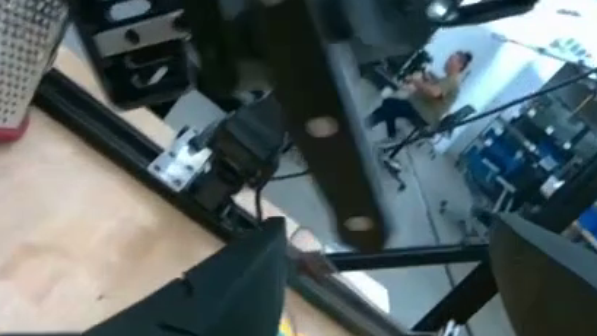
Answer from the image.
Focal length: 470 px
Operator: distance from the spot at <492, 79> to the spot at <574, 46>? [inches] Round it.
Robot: 33 in
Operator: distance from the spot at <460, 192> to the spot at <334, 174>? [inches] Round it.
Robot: 217 in
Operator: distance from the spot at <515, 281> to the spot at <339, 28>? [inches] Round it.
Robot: 3 in
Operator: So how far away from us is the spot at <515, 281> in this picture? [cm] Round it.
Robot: 9 cm
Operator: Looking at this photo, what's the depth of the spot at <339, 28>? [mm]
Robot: 110 mm
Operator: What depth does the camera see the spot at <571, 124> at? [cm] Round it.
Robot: 463 cm
